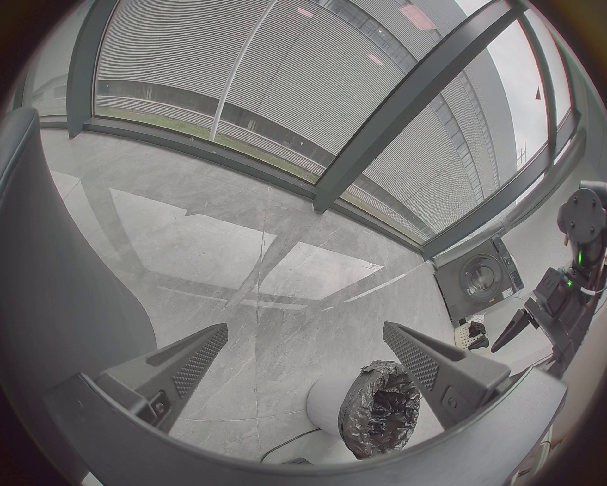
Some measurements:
Q1. Depth estimate for point (189, 201), please. Use cm.
A1. About 50.7 centimetres.

Q2. Where along the depth axis is point (215, 244), counting from the camera (cm)?
A2. About 48.7 centimetres.

Q3. What's the depth to point (202, 239) (cm)?
A3. About 47.1 centimetres.

